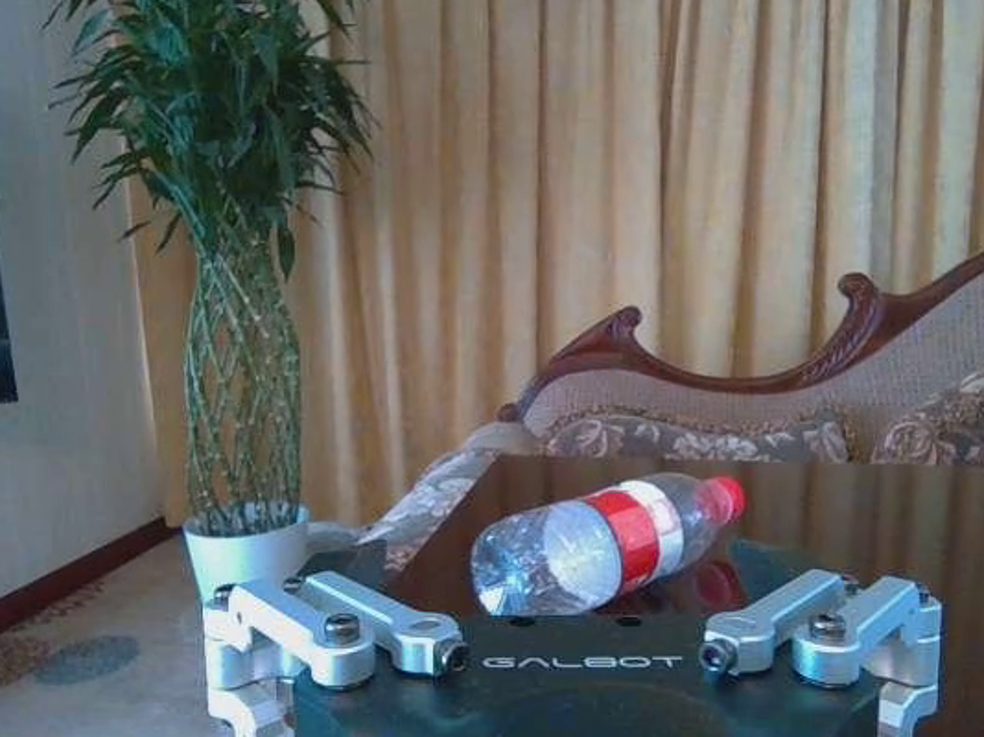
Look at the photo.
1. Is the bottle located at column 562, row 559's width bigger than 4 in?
No
